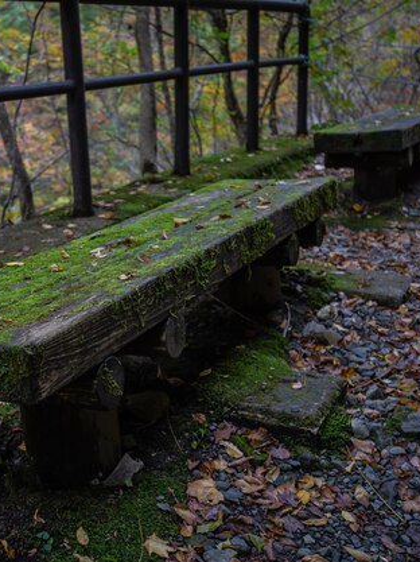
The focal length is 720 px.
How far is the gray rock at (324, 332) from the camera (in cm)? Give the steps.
Edges: (303, 327), (341, 340)
Actual size ≈ 19.1 cm
Apparent size = √((341 - 303)² + (340 - 327)²) = 40 px
Depth = focal length · actual size / apparent size = 720 · 19.1 / 40 = 343.8 cm
